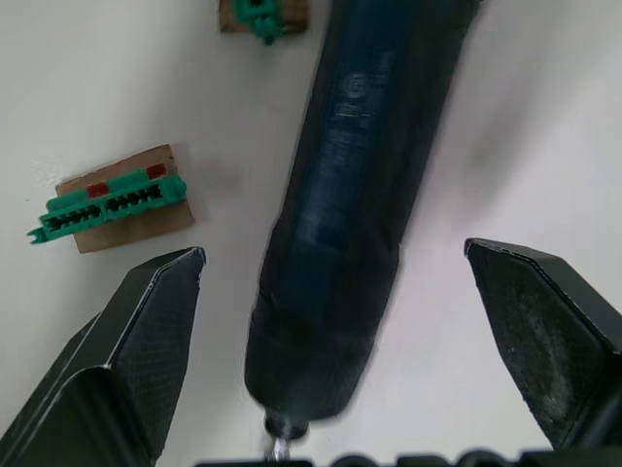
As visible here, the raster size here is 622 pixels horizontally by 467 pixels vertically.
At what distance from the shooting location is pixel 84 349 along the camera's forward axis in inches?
2.42

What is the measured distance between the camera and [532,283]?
0.075m

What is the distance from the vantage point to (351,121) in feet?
0.293

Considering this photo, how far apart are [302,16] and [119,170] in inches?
3.10

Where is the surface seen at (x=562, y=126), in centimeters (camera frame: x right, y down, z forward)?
(7.2, -3.0, 10.7)

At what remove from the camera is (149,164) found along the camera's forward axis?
12.6cm

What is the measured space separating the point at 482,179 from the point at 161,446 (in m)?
0.103

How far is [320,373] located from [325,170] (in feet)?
0.170

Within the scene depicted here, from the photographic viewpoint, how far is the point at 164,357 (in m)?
0.075

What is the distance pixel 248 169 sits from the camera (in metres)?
0.122

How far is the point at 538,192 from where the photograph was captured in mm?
110

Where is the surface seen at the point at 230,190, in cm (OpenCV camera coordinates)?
(-2.6, -1.3, 12.5)

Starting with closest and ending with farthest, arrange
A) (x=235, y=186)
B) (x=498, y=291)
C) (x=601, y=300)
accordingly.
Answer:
(x=601, y=300)
(x=498, y=291)
(x=235, y=186)

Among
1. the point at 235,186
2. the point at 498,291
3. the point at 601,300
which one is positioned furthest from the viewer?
the point at 235,186

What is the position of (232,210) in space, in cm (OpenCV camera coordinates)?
(-2.6, -0.7, 12.6)

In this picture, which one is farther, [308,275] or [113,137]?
[113,137]

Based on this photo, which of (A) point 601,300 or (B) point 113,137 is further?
(B) point 113,137

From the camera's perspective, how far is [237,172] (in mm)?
123

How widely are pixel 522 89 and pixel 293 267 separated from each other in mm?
80

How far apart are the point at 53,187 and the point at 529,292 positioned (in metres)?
0.151

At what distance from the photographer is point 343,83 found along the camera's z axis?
90mm

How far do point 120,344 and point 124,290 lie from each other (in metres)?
0.017
